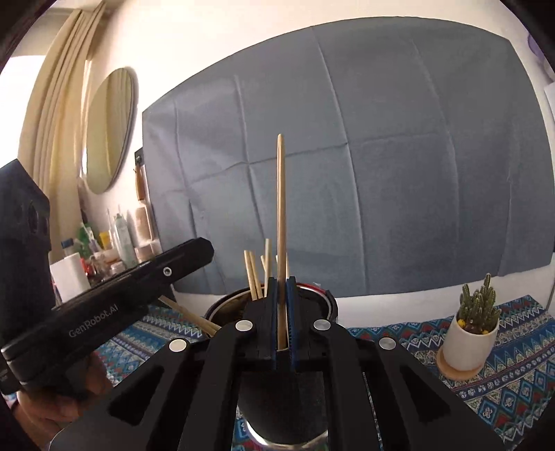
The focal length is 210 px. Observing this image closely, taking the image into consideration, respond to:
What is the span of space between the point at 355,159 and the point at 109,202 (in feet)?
3.072

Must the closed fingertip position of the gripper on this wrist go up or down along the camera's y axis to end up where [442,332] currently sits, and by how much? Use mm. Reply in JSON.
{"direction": "down", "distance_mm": 126}

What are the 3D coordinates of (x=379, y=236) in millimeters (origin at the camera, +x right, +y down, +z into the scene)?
(191, 11, 369)

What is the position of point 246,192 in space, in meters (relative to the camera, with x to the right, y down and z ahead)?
(-0.065, -0.083, 0.448)

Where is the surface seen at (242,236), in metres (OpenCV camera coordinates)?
(-0.079, 0.013, 0.480)

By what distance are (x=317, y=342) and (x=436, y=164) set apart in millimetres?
390

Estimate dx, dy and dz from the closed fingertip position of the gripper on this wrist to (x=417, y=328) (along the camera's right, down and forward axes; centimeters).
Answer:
(23.2, 12.4, 14.2)

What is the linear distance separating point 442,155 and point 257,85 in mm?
401

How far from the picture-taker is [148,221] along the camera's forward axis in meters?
0.585

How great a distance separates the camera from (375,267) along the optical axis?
38.4cm

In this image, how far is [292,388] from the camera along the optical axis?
114 millimetres

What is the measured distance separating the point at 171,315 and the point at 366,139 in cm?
59.1

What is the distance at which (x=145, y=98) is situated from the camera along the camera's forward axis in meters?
0.519

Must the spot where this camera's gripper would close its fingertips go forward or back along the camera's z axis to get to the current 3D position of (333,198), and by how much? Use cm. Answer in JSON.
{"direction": "forward", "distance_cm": 25.6}

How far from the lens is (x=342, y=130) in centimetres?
35.0

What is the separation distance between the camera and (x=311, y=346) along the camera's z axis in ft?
0.234

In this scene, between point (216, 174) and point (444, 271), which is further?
point (216, 174)

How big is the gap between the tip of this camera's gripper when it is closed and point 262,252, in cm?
34.1

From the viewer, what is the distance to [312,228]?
0.415 metres

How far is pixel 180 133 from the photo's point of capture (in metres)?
0.488

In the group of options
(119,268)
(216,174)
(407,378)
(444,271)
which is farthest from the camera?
(119,268)

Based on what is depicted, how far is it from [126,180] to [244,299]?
2.388 ft

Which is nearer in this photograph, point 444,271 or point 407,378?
point 407,378

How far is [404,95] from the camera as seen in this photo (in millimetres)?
286

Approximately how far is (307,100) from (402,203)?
267 mm

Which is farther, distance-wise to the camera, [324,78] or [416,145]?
[324,78]

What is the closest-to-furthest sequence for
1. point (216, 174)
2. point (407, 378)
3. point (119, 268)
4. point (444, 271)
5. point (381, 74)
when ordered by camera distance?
point (407, 378)
point (381, 74)
point (444, 271)
point (216, 174)
point (119, 268)
